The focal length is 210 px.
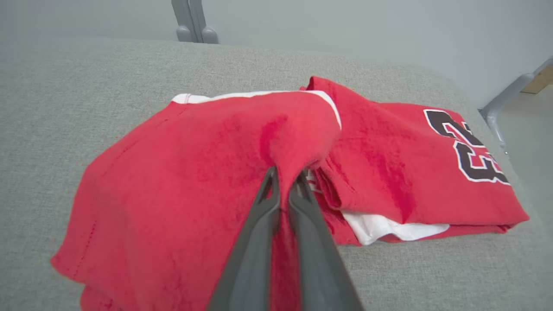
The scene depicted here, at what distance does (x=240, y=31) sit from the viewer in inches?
21.99

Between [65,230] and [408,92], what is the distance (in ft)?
1.314

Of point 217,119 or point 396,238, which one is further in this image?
point 396,238

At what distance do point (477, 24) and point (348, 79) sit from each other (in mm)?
491

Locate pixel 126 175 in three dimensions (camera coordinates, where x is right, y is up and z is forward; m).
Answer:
(-0.088, -0.013, 0.123)

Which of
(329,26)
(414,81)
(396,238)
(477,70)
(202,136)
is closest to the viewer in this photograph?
(202,136)

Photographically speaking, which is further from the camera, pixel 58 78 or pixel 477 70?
pixel 477 70

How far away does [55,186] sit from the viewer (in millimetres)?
174

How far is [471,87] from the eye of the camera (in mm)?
653

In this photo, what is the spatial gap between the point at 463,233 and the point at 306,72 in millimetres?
244

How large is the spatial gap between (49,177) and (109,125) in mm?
67

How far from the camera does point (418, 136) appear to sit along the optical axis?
191mm

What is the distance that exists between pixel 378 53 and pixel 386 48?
0.022m

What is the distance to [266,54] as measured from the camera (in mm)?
310

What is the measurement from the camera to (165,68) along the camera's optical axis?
0.882 feet

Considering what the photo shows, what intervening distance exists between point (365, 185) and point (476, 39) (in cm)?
65.8

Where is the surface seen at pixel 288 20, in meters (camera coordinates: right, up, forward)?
(0.029, 0.330, 0.527)

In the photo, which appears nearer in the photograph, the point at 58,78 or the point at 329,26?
the point at 58,78

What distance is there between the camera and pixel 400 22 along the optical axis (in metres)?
0.510

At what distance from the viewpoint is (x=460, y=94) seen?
1.034ft

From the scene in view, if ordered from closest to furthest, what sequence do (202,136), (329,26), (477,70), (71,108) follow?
(202,136) → (71,108) → (329,26) → (477,70)

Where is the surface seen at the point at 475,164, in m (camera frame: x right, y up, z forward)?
(0.185, -0.011, 0.194)

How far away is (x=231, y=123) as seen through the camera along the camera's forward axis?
12.1 cm
